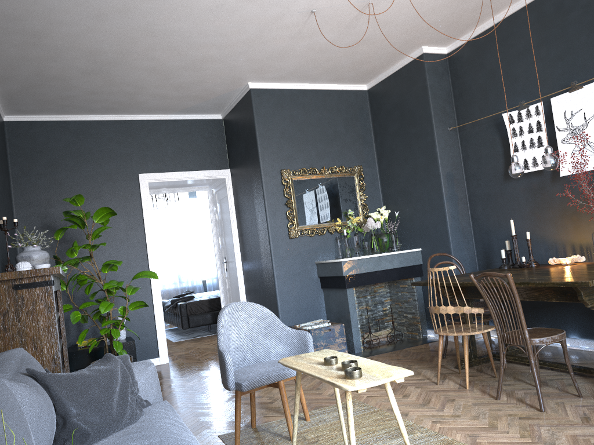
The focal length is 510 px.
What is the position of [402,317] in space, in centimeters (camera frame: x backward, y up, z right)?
(-585, -99, 120)

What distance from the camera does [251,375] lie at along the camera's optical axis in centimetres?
295

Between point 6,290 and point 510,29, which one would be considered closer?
point 6,290

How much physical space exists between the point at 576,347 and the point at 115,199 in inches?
196

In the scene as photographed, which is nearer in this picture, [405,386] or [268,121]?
[405,386]

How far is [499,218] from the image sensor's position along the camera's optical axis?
16.2ft

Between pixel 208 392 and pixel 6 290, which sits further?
pixel 208 392

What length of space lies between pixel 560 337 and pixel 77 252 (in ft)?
13.1

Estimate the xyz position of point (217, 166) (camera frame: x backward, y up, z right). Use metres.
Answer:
(-6.59, 0.82, -1.02)

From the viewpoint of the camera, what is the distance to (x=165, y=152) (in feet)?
20.8

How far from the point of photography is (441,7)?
4.38 metres

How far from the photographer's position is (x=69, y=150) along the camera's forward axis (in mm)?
5908

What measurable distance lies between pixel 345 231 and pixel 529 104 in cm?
224

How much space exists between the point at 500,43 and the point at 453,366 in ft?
9.62

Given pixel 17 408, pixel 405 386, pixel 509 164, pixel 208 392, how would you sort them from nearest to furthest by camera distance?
pixel 17 408, pixel 405 386, pixel 208 392, pixel 509 164

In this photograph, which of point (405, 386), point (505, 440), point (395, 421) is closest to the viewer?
point (505, 440)

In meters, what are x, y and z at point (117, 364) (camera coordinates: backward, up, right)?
(-2.33, -0.61, -0.81)

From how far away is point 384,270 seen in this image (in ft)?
17.8

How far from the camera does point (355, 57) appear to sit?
5271 mm

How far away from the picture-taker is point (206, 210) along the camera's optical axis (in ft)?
36.5

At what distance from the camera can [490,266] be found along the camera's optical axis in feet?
16.7

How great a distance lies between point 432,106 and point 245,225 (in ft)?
8.36

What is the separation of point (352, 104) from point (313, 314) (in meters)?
2.53
